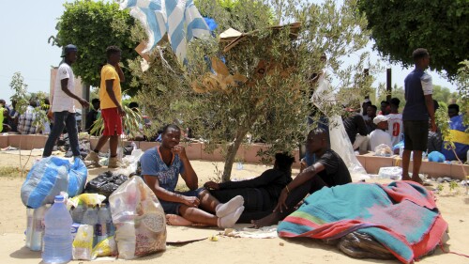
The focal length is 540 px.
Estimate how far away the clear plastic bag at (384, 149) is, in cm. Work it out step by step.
Endpoints: (373, 151), (392, 153)
Actual size ≈ 33.5 cm
Apparent size = √((392 - 373)² + (153 - 151)²) = 19 px
Distance from the camera = focal length × actual size / apparent size = 540 × 33.5 / 19 = 952.1 cm
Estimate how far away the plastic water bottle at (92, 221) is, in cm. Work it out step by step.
Endpoints: (95, 207), (93, 246)
Actual size ≈ 31.7 cm
Apparent size = √((95 - 93)² + (246 - 207)²) = 39 px
Distance from the camera = focal length × actual size / apparent size = 540 × 31.7 / 39 = 438.9 cm
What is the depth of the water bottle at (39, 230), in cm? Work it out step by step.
Endpoints: (41, 206), (34, 251)
Actual size ≈ 36.1 cm
Apparent size = √((41 - 34)² + (251 - 206)²) = 46 px
Distance from the camera = focal length × actual size / apparent size = 540 × 36.1 / 46 = 423.8 cm
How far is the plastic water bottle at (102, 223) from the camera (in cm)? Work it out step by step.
Endpoints: (103, 203), (98, 242)
Actual size ≈ 31.7 cm
Apparent size = √((103 - 98)² + (242 - 203)²) = 39 px
Distance from the camera = focal length × actual size / apparent size = 540 × 31.7 / 39 = 438.9 cm
